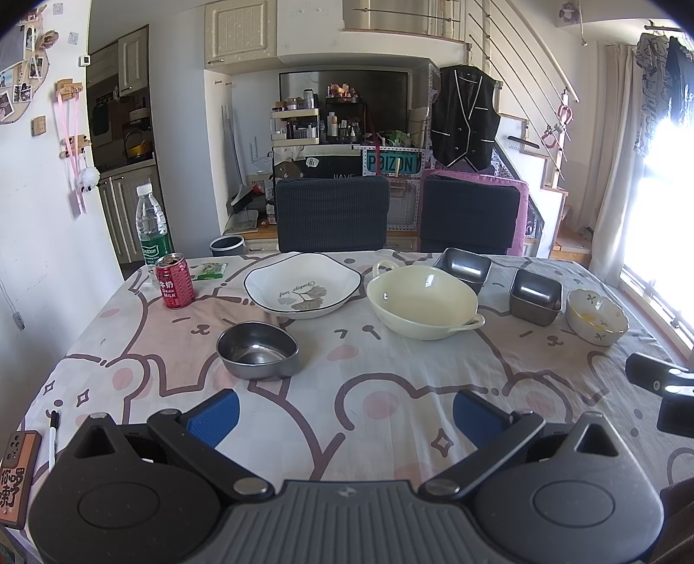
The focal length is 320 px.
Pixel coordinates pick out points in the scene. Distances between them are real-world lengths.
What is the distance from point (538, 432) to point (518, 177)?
2.364 m

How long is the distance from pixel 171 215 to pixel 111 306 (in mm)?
1801

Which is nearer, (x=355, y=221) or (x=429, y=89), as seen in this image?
(x=355, y=221)

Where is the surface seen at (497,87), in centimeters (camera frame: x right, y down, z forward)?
(95.6, -144.1, 150.7)

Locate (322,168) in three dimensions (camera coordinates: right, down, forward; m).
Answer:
(-0.154, -0.973, 1.984)

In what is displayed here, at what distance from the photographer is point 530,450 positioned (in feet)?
0.259

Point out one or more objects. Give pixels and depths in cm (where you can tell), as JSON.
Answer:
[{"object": "water bottle", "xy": [152, 226]}, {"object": "small round steel bowl", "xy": [257, 350], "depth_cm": 44.2}, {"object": "white squarish plate", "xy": [302, 285], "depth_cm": 59.9}, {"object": "red can", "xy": [175, 286], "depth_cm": 52.3}, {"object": "glossy cream bowl", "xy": [423, 302], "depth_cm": 53.8}, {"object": "table", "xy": [391, 391], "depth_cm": 39.8}]

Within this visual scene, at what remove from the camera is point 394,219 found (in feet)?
6.945

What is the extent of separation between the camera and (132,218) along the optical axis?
2.000 metres

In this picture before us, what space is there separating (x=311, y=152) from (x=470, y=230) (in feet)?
4.225

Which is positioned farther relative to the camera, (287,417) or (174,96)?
(174,96)

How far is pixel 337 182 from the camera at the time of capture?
99.7cm

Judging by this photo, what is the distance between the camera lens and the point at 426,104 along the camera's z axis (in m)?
1.687

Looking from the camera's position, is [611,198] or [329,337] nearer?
[329,337]

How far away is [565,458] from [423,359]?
0.390 metres

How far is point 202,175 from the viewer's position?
74.26 inches

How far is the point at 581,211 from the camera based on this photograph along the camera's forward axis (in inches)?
96.12

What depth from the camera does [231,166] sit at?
219.2cm
